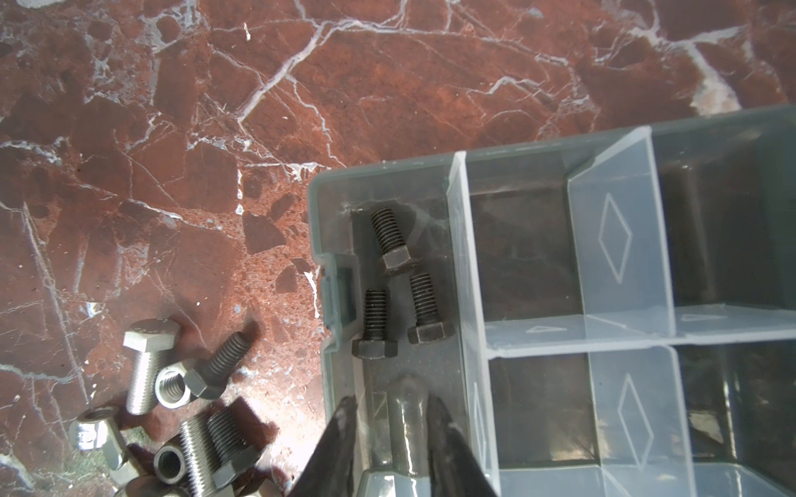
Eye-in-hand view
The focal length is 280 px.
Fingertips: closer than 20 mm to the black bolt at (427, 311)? nope
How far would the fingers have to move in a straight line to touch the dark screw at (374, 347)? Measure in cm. 4.7 cm
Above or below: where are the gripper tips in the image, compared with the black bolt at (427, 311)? below
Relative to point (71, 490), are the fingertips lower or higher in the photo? higher
